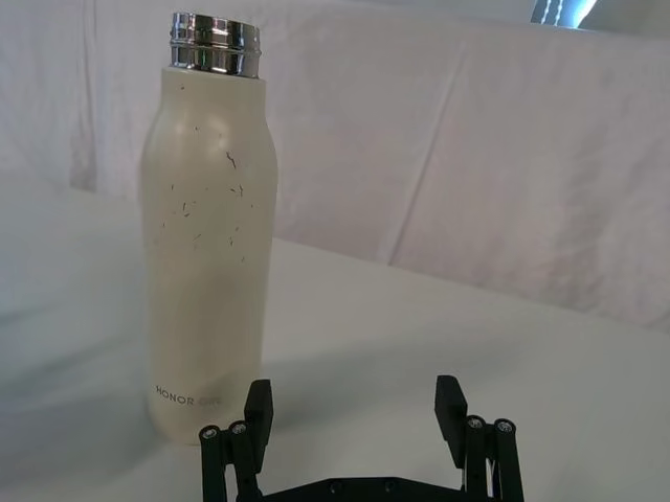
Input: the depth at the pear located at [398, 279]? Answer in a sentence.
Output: I can't see the pear here.
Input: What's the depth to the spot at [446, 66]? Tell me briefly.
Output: 49.1 centimetres, roughly.
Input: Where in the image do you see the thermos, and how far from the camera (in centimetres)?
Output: [206, 252], 19.6 centimetres
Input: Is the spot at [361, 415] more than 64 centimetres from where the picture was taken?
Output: no
